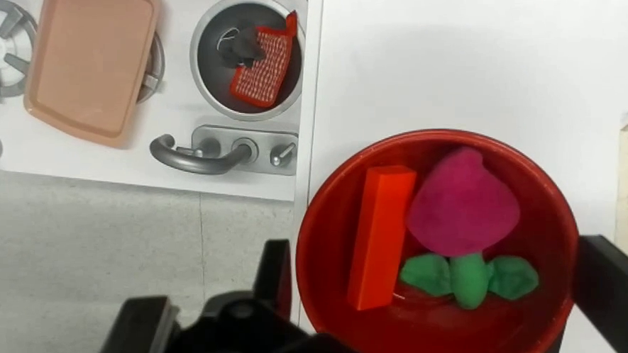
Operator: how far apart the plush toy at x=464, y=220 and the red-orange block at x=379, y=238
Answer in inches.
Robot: 2.0 inches
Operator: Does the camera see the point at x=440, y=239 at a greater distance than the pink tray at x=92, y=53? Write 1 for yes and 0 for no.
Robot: 0
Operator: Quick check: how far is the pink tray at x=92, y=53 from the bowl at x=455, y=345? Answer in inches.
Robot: 24.3 inches
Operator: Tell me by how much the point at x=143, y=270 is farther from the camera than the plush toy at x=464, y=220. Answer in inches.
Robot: 39.3 inches
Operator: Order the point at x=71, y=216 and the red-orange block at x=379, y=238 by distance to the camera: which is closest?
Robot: the red-orange block at x=379, y=238
